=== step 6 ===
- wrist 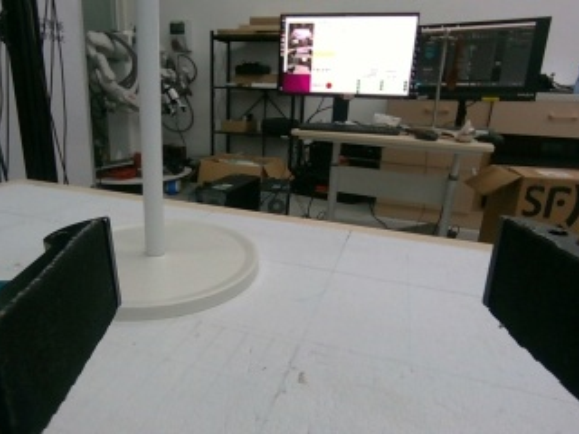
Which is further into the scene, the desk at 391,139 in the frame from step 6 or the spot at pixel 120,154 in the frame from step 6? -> spot at pixel 120,154 in the frame from step 6
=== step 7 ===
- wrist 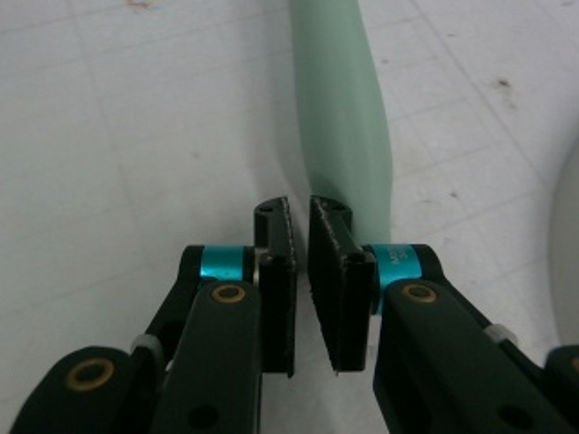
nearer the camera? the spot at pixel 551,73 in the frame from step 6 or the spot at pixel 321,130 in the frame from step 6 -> spot at pixel 321,130 in the frame from step 6
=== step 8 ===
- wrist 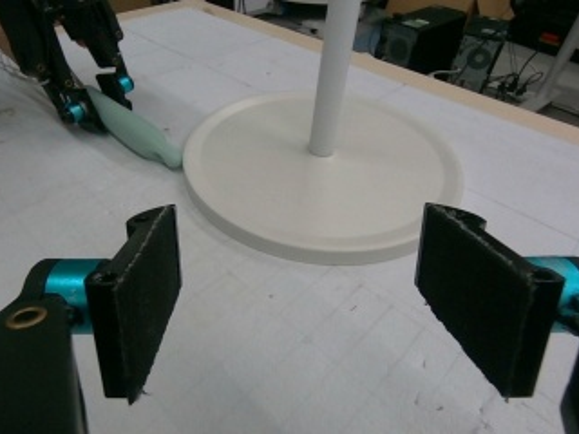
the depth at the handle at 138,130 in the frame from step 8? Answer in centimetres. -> 30
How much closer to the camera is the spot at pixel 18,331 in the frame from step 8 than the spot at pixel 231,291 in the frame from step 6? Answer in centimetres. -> 28
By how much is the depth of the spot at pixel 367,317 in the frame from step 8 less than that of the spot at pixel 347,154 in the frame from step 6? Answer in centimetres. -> 259
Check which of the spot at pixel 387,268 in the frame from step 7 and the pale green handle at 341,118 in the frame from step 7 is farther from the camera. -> pale green handle at 341,118 in the frame from step 7
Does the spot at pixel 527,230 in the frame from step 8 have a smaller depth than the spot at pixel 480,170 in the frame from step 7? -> no
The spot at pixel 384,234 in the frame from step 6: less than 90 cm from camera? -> yes
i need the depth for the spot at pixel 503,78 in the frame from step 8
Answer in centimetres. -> 203
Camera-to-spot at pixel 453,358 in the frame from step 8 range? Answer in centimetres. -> 20
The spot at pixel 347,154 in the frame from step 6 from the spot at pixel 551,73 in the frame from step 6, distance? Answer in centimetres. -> 134
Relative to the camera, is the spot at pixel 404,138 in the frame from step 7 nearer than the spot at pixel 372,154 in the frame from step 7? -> no
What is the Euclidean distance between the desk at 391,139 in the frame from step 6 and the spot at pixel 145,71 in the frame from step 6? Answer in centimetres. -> 137
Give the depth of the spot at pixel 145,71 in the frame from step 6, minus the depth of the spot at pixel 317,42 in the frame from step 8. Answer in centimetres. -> -19
